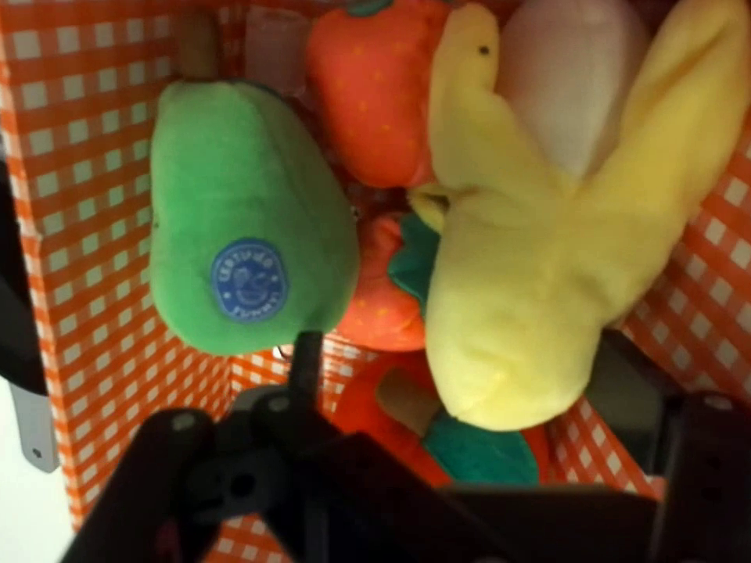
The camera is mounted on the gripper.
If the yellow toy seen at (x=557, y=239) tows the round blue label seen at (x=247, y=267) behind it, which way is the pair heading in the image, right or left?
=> right
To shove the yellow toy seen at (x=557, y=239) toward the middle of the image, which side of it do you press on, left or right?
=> right
